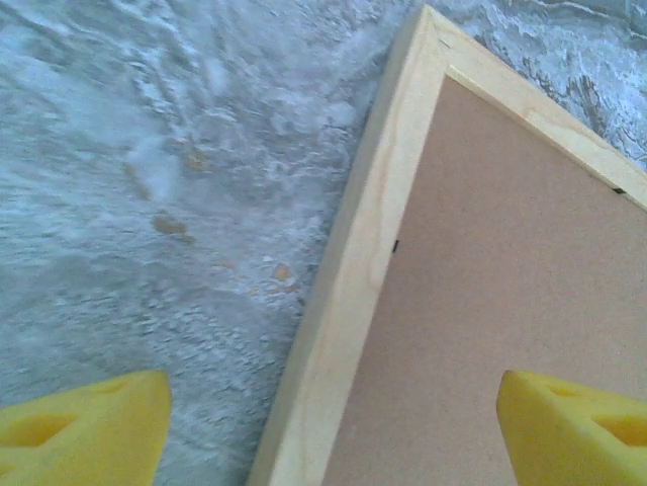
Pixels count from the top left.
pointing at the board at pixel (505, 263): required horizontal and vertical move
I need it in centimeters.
6.3 right; 0.2 up
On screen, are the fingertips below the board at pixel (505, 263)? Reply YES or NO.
YES
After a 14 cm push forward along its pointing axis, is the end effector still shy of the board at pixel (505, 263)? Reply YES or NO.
NO
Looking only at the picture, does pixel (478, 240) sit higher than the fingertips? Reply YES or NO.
YES
